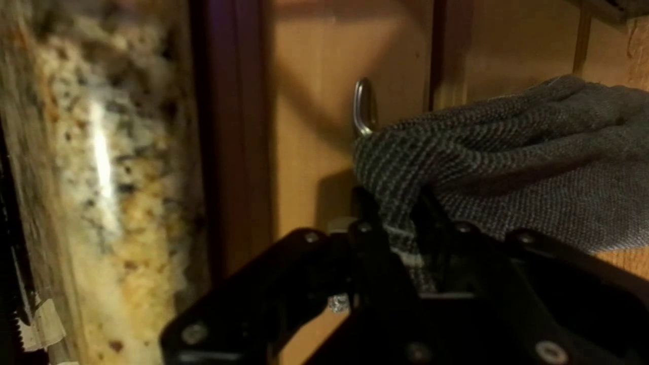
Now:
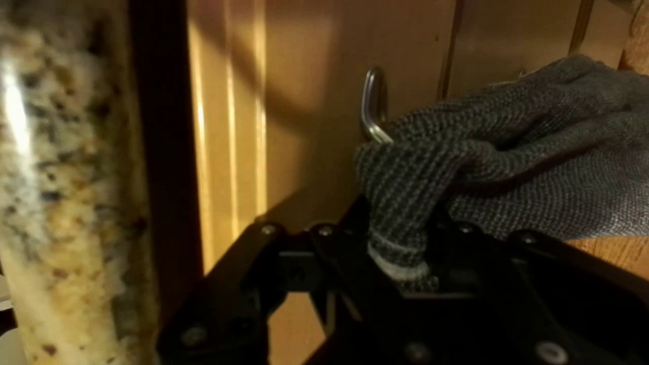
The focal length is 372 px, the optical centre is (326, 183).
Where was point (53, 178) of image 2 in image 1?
[130, 171]
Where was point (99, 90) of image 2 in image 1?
[170, 91]
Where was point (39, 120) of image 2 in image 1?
[120, 117]
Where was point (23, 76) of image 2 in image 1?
[109, 76]
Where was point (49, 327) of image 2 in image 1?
[117, 321]
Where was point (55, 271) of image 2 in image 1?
[126, 263]
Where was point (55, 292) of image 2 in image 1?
[125, 284]
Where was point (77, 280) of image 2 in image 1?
[146, 272]
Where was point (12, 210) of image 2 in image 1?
[90, 203]
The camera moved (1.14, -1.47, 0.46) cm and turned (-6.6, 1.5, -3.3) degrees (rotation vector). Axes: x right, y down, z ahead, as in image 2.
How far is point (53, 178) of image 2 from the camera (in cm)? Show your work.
Match in image 1: (130, 171)
Lens distortion: small
Without the rotation = (130, 171) rotated by (6.6, -1.5, 3.3) degrees = (117, 115)
Parallax in x = 117 − 53 = 64 px
Pixels from centre = 117 − 326 = -209 px
Depth = (focal length × move right − pixels from centre × move ahead) / parallax = (372 × 1.14 − (-209) × 0.46) / 64 = (424.08 − (-96.14)) / 64 = 520.22 / 64 = 8.1 cm
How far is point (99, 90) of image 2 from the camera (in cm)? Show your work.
Match in image 1: (170, 91)
Lens distortion: small
Without the rotation = (170, 91) rotated by (6.6, -1.5, 3.3) degrees = (159, 33)
Parallax in x = 159 − 99 = 60 px
Pixels from centre = 159 − 326 = -167 px
Depth = (focal length × move right − pixels from centre × move ahead) / parallax = (372 × 1.14 − (-167) × 0.46) / 60 = (424.08 − (-76.82)) / 60 = 500.9 / 60 = 8.3 cm
